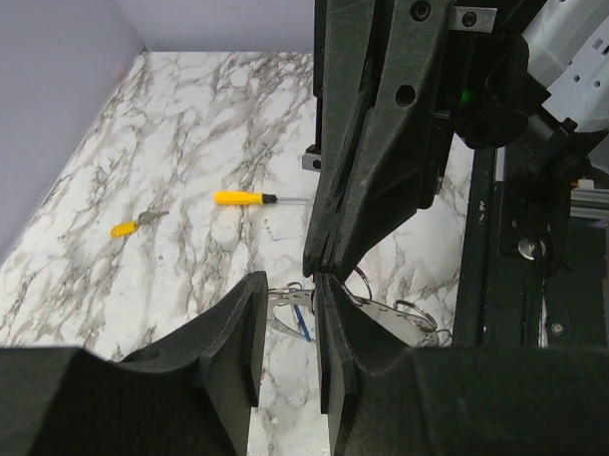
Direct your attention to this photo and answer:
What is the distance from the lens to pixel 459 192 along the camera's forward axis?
1.745ft

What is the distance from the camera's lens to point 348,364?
0.222 feet

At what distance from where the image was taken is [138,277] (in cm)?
57.4

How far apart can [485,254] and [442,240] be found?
0.056m

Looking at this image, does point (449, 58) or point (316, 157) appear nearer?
point (449, 58)

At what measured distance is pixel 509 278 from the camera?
1.514 feet

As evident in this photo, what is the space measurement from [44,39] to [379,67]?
0.744 m

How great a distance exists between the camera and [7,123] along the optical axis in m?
0.639

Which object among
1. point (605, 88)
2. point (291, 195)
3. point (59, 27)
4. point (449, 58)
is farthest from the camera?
point (59, 27)

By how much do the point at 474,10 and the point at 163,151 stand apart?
0.621m

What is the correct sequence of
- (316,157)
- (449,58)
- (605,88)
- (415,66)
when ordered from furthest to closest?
(605,88) → (316,157) → (449,58) → (415,66)

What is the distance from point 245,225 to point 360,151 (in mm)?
433

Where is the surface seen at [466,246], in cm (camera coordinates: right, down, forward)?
(20.9, 2.4, 49.8)

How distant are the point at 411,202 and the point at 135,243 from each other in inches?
20.31

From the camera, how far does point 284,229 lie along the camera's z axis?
561mm

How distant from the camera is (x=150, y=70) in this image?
2.714 ft

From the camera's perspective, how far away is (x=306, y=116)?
661 mm

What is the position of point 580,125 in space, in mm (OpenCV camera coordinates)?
(258, -96, 360)

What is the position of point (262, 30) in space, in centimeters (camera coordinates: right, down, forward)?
(-8.2, -39.0, 77.2)

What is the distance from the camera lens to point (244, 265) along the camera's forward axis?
0.545 m

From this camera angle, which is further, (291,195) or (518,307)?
(291,195)

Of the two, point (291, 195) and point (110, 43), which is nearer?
point (291, 195)
